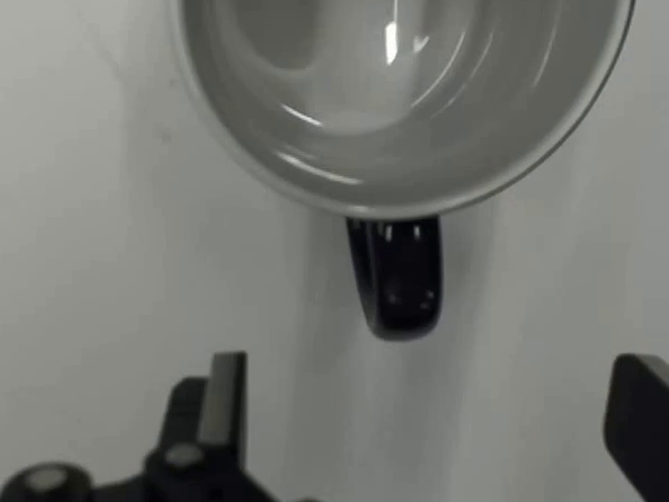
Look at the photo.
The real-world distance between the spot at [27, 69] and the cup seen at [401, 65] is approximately 11.2 centimeters.
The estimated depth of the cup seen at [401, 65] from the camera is 25.2 centimeters.
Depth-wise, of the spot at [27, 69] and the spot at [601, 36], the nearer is the spot at [601, 36].
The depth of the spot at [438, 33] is 25.0 centimeters.
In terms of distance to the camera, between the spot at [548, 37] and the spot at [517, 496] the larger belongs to the spot at [517, 496].
